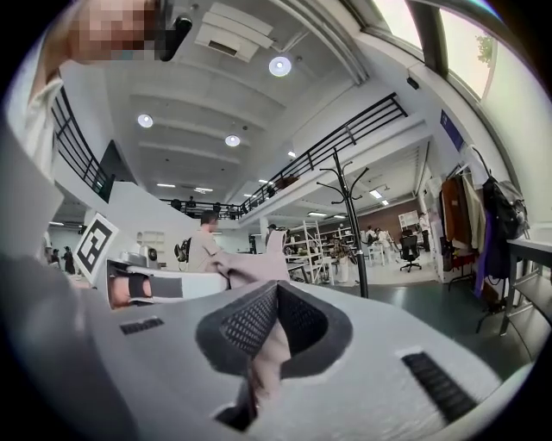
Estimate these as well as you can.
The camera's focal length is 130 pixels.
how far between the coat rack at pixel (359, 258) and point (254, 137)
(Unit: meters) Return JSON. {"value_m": 6.34}
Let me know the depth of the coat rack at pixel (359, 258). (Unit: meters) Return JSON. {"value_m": 0.76}
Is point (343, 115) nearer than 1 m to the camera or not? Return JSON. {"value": false}
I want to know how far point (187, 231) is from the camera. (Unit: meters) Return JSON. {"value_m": 4.19}
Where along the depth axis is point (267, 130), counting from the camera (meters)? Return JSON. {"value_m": 5.09}
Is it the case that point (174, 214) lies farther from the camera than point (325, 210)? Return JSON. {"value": false}
